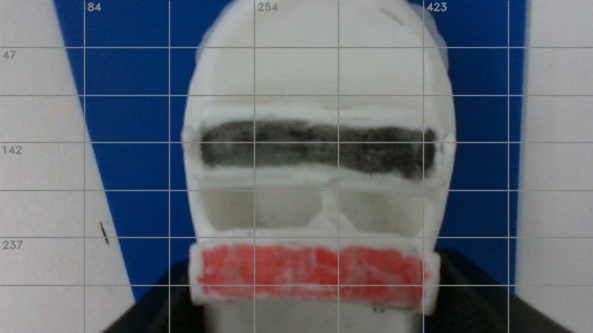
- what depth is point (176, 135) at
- 13.6 centimeters
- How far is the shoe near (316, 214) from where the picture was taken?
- 10.3 centimeters
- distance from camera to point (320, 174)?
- 10.0 centimeters
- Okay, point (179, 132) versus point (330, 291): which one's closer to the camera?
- point (330, 291)
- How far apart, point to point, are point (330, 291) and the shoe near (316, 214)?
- 1.6 centimeters
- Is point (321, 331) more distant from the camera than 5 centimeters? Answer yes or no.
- yes
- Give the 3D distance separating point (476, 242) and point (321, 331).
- 6.6 centimeters
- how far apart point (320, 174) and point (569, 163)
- 8.0 centimeters
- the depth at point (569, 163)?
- 14.0 centimeters
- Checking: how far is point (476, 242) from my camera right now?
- 14.8 centimeters
